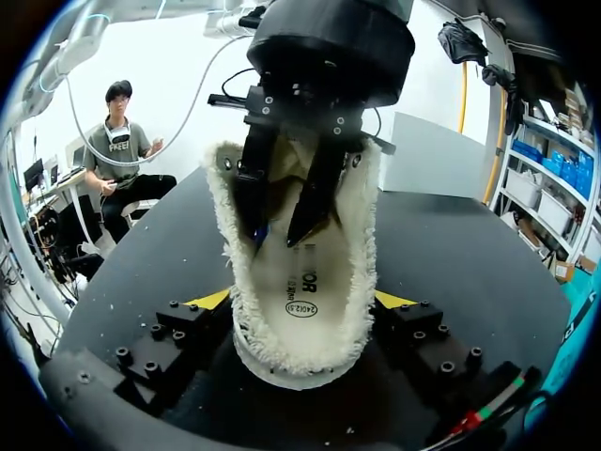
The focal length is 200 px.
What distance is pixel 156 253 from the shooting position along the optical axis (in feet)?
0.523

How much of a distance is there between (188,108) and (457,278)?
1722 millimetres

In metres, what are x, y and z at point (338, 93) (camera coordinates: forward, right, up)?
(0.099, 0.022, 0.079)

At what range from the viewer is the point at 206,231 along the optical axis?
0.647ft

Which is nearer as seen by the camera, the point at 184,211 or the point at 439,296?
the point at 439,296

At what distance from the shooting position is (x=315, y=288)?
0.378 ft

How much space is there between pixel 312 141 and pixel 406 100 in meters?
1.599

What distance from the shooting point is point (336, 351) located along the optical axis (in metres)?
0.069

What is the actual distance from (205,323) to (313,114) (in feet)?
0.420

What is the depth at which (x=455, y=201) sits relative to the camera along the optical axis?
1.055ft

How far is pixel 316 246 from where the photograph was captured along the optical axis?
149 mm

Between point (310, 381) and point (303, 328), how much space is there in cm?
2.8

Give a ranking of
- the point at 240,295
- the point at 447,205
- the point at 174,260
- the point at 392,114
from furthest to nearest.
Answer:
the point at 447,205, the point at 392,114, the point at 174,260, the point at 240,295

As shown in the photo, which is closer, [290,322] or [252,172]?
[290,322]

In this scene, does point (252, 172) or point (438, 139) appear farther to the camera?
point (438, 139)

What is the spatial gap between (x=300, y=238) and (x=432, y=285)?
0.125 meters

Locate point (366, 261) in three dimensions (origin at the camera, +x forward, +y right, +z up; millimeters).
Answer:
(90, 31, -18)

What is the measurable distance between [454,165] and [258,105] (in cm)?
39.6

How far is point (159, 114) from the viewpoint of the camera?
3.669 ft

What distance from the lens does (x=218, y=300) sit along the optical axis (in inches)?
3.51

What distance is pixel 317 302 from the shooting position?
106 millimetres

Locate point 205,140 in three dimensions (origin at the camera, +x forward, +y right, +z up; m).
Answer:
(1.339, -0.768, 0.662)

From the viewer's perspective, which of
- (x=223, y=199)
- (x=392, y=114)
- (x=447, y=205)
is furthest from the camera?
(x=447, y=205)
